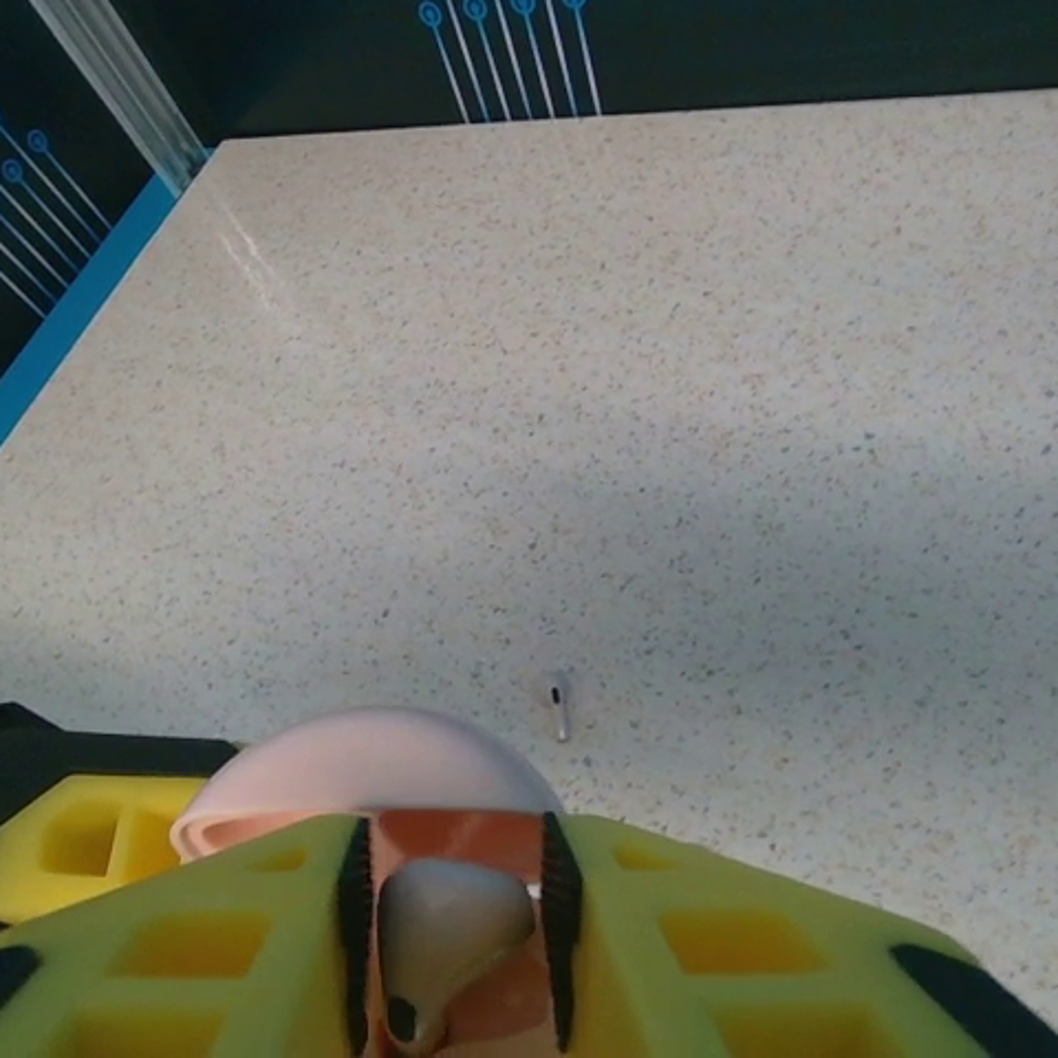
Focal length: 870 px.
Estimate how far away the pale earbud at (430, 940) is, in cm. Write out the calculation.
True size ≈ 1.3 cm
Opposite edges: (379, 896), (478, 980)
Size in pixels = √((478 - 379)² + (980 - 896)²) = 130 px
Depth = focal length · true size / size in pixels = 870 · 1.3 / 130 = 8.7 cm
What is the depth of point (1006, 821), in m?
0.31
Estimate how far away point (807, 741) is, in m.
0.35
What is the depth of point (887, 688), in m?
0.35
